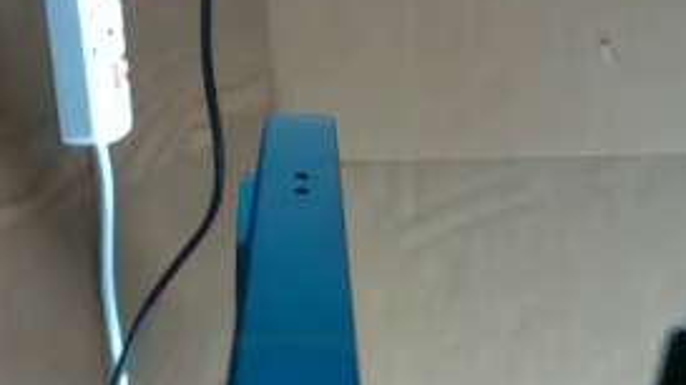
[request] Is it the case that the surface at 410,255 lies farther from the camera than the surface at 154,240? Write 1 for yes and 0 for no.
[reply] 1
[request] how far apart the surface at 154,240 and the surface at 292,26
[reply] approx. 37.9 cm
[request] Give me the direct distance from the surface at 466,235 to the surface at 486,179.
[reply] approx. 6.7 cm
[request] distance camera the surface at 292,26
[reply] approx. 92.7 cm
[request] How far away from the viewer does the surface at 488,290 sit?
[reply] approx. 94.0 cm
